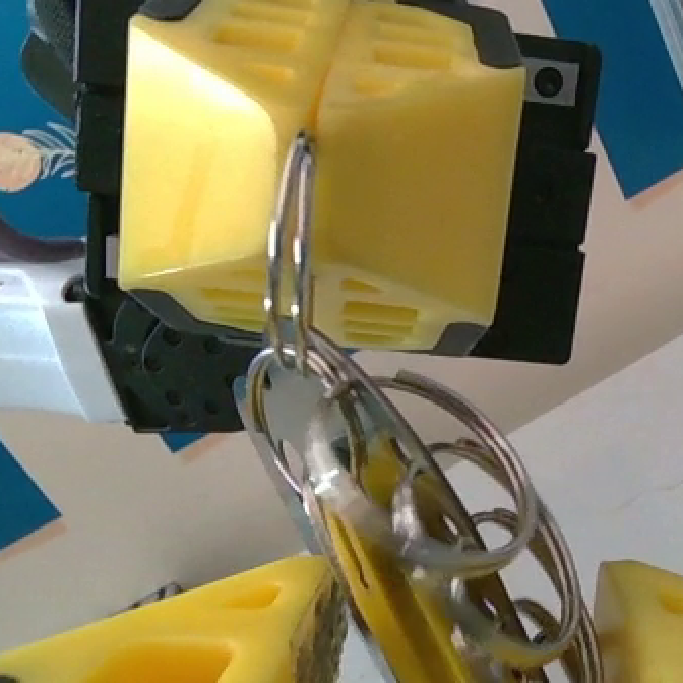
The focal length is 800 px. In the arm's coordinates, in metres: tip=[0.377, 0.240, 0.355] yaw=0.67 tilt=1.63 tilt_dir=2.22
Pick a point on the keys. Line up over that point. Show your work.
Keys: at (401, 574)
Spot straight below the gripper: (468, 594)
Offset right in the picture ≈ 0.000 m
Offset up in the picture ≈ -0.013 m (as if seen from straight overhead; perspective puts the point's pixel above the landing spot)
Picture right, in the arm's axes = (cos(yaw), sin(yaw)) = (cos(0.67), sin(0.67)) = (0.784, 0.621)
Picture up, in the arm's axes = (-sin(yaw), cos(yaw)) = (-0.621, 0.784)
Move = offset right × picture right + offset up × picture up = 0.000 × (0.784, 0.621) + (-0.013) × (-0.621, 0.784) = (0.008, -0.010) m
New position = tip + move = (0.377, 0.240) + (0.008, -0.010) = (0.385, 0.230) m
Distance to move = √(0.008² + (-0.010)²) = 0.013 m
Lined up already (within 0.02 m)? 0.013 < 0.02, so yes
